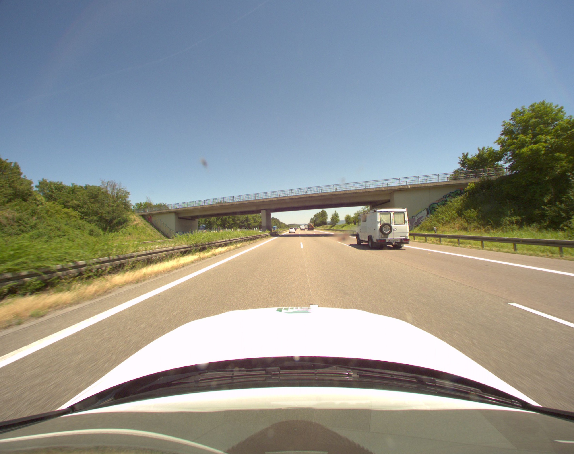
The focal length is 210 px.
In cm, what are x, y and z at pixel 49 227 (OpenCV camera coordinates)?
(-2902, 27, 2582)

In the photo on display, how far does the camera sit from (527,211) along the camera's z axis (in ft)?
65.9

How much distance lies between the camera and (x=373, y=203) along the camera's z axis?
40.1 meters

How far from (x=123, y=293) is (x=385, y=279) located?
6.87 meters

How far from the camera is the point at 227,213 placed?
171ft

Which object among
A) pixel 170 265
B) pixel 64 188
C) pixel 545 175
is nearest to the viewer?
pixel 170 265

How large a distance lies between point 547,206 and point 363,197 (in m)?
19.3

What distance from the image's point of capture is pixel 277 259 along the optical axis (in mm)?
10680

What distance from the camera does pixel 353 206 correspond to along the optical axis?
138ft

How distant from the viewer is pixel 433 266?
25.6 feet

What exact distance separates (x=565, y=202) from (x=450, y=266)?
21.8 m

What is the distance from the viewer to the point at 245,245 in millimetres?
20198

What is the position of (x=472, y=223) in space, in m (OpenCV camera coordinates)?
(18.61, -0.26, 21.98)

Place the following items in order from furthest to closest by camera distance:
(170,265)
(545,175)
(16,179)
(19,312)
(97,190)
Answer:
(97,190)
(16,179)
(545,175)
(170,265)
(19,312)

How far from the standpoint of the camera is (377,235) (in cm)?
1353

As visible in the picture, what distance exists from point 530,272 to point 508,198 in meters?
21.8

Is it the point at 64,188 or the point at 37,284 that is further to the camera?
the point at 64,188

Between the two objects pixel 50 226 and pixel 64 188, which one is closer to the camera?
pixel 50 226

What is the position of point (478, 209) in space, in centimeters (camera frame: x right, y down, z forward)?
(1982, -172, 2268)

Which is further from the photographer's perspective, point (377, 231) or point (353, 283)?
point (377, 231)

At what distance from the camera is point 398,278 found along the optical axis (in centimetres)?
627

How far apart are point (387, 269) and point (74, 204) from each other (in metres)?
55.9

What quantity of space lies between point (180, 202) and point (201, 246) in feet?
117
